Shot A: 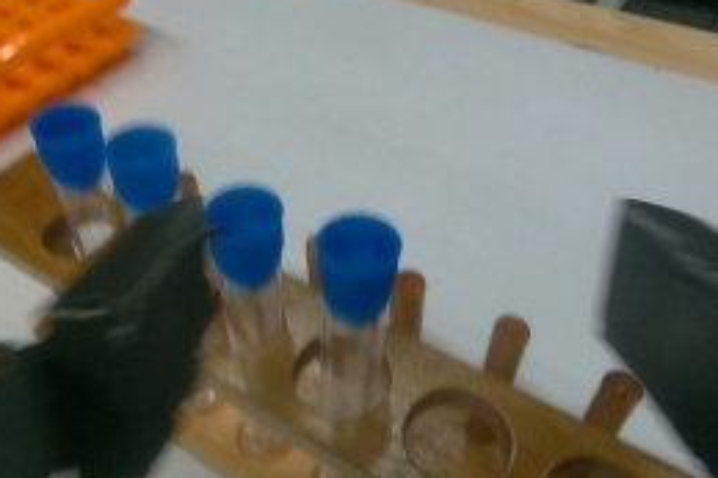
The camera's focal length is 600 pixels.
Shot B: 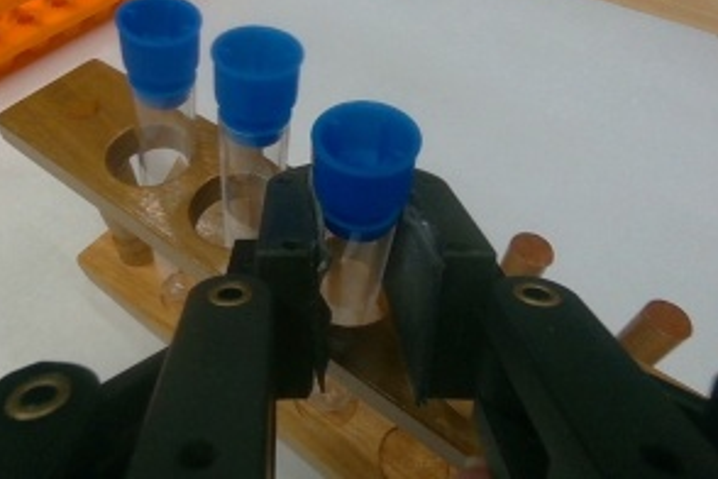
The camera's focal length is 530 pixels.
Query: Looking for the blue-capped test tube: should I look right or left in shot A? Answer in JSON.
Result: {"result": "left"}
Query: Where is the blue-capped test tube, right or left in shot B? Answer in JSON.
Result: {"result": "left"}
